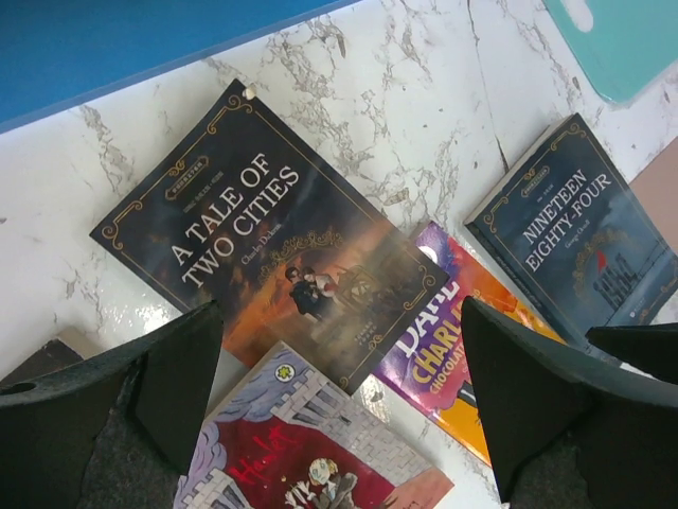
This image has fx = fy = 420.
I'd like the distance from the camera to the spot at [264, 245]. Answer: 294mm
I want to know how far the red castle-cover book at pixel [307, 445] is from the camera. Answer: 287mm
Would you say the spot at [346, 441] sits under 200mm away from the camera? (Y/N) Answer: N
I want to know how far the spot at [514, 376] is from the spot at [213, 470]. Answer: 236mm
